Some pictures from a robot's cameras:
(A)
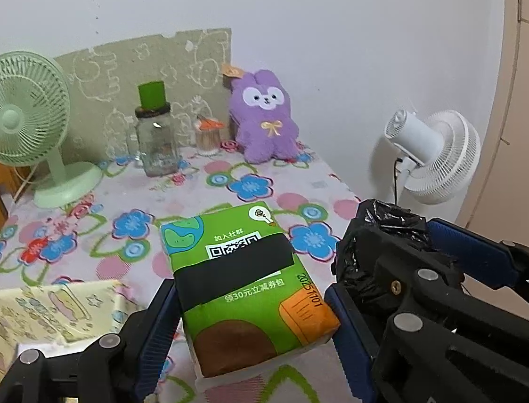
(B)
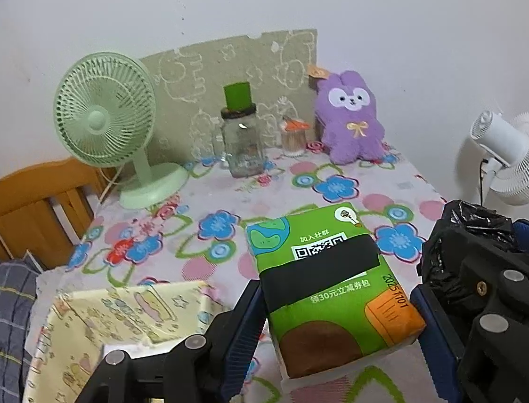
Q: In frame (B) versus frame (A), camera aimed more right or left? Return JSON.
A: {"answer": "left"}
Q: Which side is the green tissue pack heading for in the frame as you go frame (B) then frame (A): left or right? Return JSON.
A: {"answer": "left"}
